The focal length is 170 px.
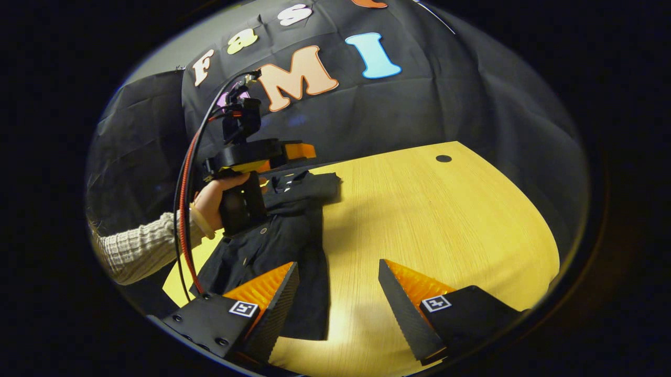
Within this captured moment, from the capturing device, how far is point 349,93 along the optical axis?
56.4 cm

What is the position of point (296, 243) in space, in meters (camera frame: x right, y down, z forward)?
(-0.075, 0.092, 0.355)

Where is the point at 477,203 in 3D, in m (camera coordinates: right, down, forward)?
(0.304, -0.004, 0.268)

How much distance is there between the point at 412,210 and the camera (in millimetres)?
327

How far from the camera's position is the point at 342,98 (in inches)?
23.08

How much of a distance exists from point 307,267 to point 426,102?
2.437 feet

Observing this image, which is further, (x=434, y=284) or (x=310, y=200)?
(x=310, y=200)

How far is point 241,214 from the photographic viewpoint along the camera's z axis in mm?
212

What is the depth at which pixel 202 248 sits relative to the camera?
44.9cm

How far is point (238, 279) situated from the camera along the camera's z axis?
29.9cm

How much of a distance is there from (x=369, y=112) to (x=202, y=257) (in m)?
0.855

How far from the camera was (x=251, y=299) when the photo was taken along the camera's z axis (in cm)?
8.4

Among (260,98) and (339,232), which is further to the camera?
(260,98)

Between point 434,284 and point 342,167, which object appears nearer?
point 434,284

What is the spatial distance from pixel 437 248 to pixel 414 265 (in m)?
0.051

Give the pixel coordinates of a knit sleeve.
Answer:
(131,251)

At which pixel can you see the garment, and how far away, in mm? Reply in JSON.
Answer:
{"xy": [286, 235], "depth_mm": 389}

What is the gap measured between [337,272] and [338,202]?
21.4cm

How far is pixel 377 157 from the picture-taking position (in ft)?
1.971
